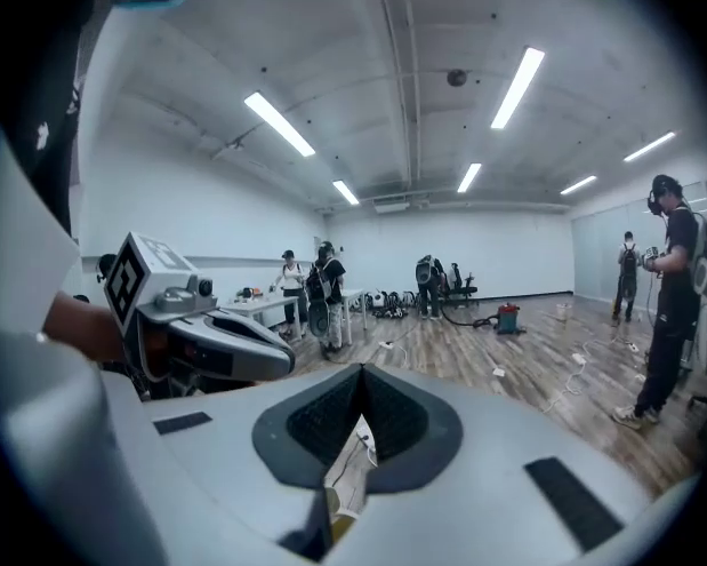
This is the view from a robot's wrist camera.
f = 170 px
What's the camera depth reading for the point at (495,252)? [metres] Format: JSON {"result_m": 4.12}
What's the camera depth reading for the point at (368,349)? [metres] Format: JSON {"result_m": 2.42}
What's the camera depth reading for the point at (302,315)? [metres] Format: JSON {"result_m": 3.23}
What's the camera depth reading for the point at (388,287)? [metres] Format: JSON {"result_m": 5.26}
